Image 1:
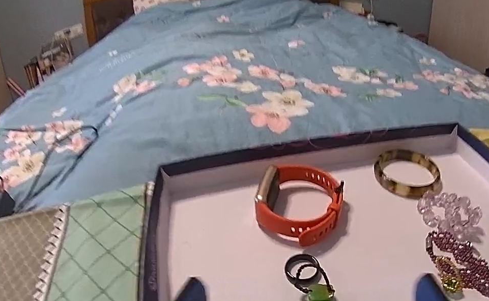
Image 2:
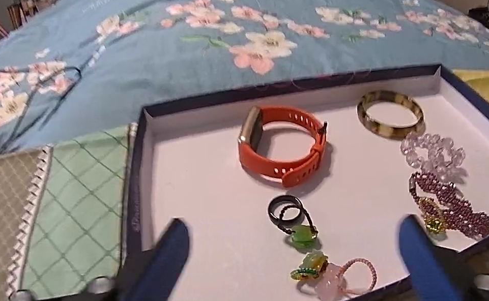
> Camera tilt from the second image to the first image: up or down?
up
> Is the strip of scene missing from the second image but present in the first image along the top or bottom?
top
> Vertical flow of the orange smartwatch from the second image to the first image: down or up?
down
